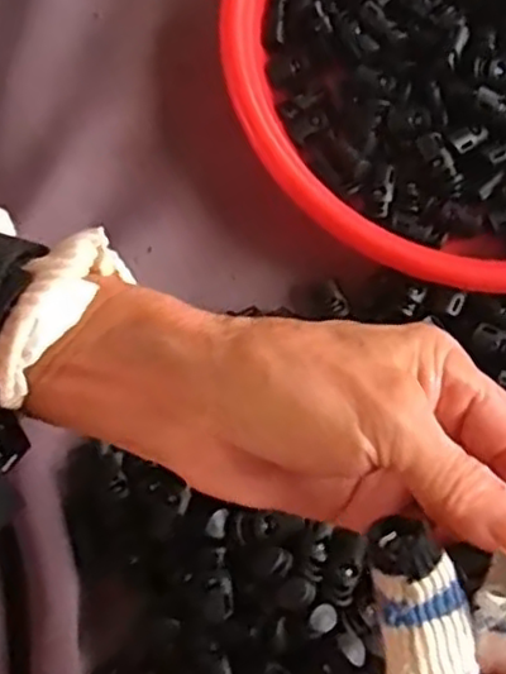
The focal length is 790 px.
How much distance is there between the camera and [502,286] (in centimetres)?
33.5

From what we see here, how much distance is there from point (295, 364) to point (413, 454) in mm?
41

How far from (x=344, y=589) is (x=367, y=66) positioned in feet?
0.760

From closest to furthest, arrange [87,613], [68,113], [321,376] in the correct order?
[321,376] < [87,613] < [68,113]

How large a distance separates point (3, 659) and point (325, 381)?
0.193m

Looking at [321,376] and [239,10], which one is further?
[239,10]

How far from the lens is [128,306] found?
246 millimetres

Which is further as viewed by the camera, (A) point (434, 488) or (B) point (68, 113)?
(B) point (68, 113)

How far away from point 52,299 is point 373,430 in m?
0.104

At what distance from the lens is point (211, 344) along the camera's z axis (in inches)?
9.09

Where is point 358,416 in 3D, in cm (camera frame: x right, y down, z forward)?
(2.9, 2.1, 21.5)

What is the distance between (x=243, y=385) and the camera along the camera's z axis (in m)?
0.224

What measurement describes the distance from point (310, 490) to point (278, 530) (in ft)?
0.257

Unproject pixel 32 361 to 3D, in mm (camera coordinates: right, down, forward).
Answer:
(-65, 6, 248)

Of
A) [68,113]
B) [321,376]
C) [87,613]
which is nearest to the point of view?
[321,376]

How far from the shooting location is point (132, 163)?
37.9 centimetres

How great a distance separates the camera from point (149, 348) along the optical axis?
0.239 m

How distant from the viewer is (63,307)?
0.246 meters

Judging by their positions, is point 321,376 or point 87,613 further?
point 87,613

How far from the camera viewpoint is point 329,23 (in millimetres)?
366

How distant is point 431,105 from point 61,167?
7.01 inches

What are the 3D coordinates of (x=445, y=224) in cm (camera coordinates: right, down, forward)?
(9.1, -5.3, 35.8)

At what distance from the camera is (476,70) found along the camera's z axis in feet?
1.134
